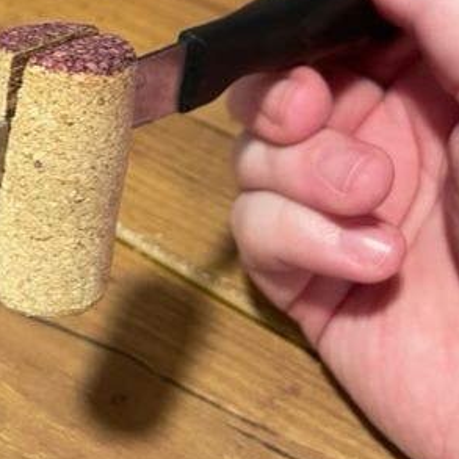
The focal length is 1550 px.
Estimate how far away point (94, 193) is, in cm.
24.2
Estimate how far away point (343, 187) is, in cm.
27.8
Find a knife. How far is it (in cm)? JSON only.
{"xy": [193, 69], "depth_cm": 26.1}
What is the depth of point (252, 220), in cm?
29.0
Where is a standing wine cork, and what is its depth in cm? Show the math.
Location: (63, 176)
Opposite edges: (35, 314), (94, 35)
Apparent size = sqrt((94 - 35)**2 + (314 - 35)**2) = 285 px
True size ~ 4.4 cm
Depth = focal length * true size / apparent size = 1550 * 4.4 / 285 = 23.9 cm
